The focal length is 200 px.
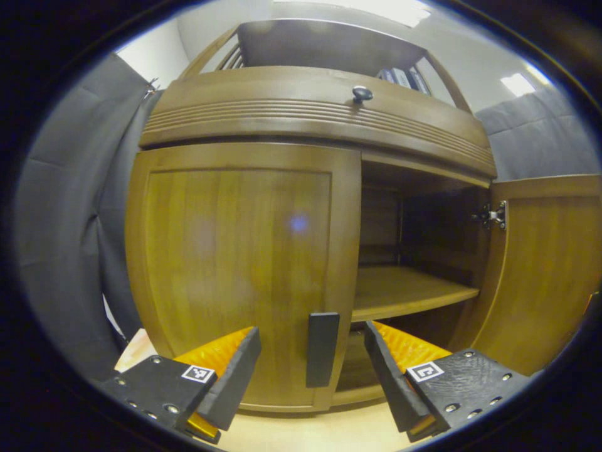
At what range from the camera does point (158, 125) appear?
0.198 metres

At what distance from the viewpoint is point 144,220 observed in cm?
19.7

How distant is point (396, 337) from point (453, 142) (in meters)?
0.341

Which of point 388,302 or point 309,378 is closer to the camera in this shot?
point 309,378

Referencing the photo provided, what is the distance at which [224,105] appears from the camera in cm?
21.3

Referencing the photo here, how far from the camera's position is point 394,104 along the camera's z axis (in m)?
0.236

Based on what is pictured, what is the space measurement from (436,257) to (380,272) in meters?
0.161

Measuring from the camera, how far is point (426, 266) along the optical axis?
475 millimetres

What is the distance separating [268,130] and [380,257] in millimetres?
581

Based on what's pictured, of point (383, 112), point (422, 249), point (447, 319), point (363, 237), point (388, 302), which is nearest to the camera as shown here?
point (383, 112)

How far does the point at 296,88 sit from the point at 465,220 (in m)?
0.440

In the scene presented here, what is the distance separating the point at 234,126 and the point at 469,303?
21.87 inches

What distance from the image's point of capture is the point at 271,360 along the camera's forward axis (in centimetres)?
22.4

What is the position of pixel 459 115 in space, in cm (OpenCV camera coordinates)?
(31.3, -25.6, 24.3)

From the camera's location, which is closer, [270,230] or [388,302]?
[270,230]

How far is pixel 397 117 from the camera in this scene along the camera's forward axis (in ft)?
0.769

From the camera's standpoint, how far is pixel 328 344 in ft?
0.631

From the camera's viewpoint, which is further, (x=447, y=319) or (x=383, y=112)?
(x=447, y=319)

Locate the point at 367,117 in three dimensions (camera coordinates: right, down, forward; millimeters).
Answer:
(91, -174, 231)

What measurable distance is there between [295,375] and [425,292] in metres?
0.281

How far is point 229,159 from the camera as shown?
21.2 cm

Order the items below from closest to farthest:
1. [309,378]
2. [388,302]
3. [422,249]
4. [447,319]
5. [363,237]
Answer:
[309,378] < [388,302] < [447,319] < [422,249] < [363,237]

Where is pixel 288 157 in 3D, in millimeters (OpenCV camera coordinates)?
(-15, -90, 221)
